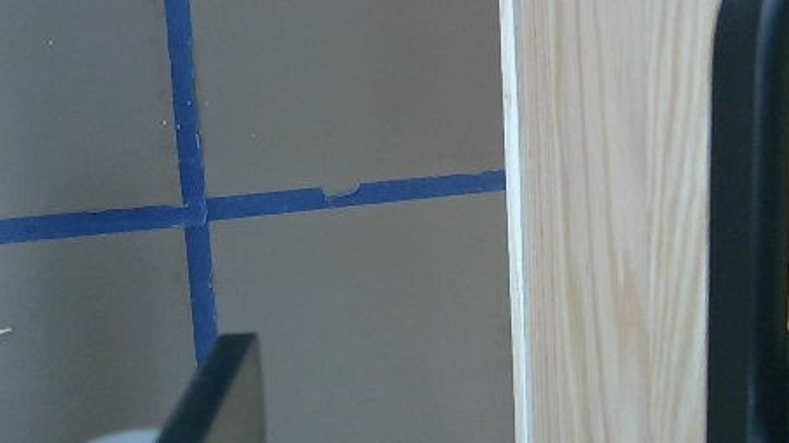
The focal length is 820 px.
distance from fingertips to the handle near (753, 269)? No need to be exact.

5 cm

